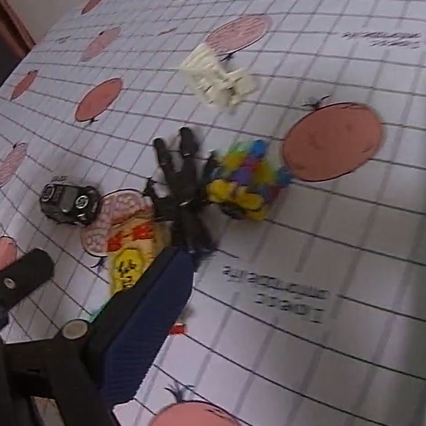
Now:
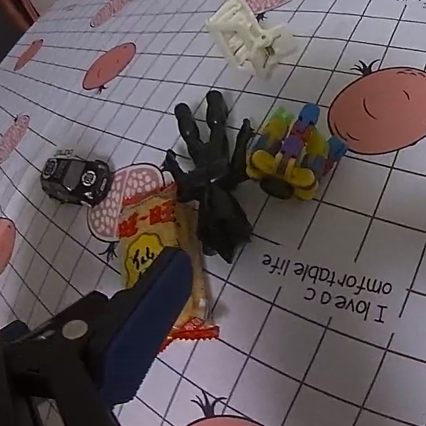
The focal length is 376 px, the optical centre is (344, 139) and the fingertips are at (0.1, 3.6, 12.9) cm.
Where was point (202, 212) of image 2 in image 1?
[174, 230]
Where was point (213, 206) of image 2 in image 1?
[182, 226]
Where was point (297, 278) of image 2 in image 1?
[251, 285]
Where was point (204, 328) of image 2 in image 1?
[175, 326]
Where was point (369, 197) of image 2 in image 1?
[312, 217]
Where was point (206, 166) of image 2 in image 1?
[178, 191]
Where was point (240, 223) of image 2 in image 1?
[204, 240]
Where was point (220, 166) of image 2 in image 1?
[189, 192]
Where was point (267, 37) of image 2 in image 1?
[229, 80]
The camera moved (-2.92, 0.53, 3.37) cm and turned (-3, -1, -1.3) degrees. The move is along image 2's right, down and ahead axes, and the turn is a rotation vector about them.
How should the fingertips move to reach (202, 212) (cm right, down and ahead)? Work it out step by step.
In image 1: (174, 230)
Lens distortion: too large to triangulate
Depth by eye ≈ 17.4 cm
Right of the camera ≈ -7.1 cm
Down from the camera ≈ 3.6 cm
Offset = (right, down, depth) - fingertips = (-7.1, 3.6, 17.4) - (0.1, 3.6, 12.9) = (-7.2, 0.0, 4.5) cm
Between the fingers? no
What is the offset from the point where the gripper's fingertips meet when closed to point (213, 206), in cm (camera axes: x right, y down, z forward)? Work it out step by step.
In image 1: (182, 226)
Lens distortion: too large to triangulate
Depth by eye ≈ 17.4 cm
Right of the camera ≈ -6.4 cm
Down from the camera ≈ 3.3 cm
Offset = (right, down, depth) - fingertips = (-6.4, 3.3, 17.4) - (0.1, 3.6, 12.9) = (-6.5, -0.3, 4.5) cm
Between the fingers? no
